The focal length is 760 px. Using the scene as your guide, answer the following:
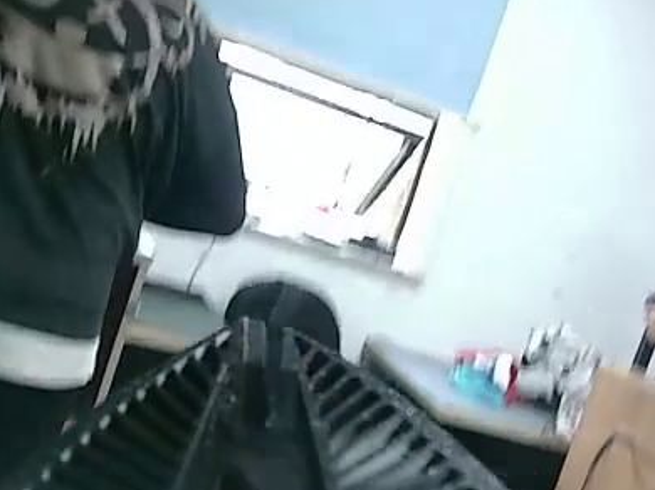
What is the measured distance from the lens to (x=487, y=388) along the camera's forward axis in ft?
7.258

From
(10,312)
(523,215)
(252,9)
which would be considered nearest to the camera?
(10,312)

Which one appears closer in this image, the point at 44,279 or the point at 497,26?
the point at 44,279

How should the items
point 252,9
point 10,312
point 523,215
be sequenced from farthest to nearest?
1. point 523,215
2. point 252,9
3. point 10,312

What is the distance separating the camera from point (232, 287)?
7.716 ft

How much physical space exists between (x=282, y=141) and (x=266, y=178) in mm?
124

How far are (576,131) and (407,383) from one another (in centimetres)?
108.0

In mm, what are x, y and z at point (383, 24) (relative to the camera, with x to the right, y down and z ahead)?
(169, -665, 2274)

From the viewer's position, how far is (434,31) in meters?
2.318

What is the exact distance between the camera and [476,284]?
2.556m

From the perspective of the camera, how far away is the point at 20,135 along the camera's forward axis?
30.66 inches

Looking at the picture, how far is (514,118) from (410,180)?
403mm

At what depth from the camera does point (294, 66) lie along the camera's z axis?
224.3cm

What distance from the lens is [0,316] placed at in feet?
2.521

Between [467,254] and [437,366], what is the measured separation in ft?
1.314

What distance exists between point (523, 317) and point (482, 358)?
0.404 m

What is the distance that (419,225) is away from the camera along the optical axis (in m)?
2.464

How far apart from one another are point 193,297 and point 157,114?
4.780 ft

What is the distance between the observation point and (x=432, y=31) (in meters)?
2.316

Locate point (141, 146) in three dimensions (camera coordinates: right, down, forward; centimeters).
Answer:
(-21.2, -11.2, 85.9)

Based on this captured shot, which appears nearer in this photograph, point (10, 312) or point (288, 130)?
point (10, 312)

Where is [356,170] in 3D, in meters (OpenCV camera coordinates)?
(0.092, -0.235, 2.370)
